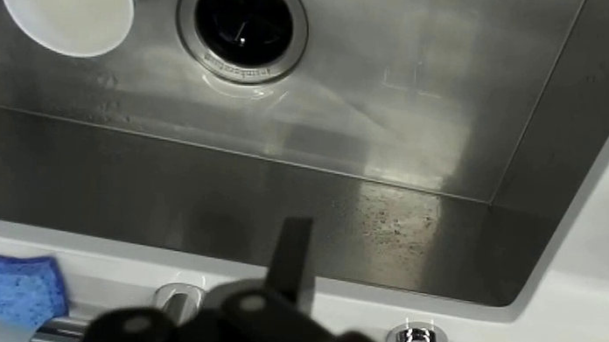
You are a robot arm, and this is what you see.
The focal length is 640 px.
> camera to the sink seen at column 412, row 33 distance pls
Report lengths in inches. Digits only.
22.9
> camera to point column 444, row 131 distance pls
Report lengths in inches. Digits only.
25.0
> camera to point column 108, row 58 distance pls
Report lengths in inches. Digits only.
24.8
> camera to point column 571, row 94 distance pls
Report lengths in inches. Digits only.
20.4
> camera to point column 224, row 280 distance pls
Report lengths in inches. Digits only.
21.1
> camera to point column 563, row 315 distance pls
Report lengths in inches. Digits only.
20.7
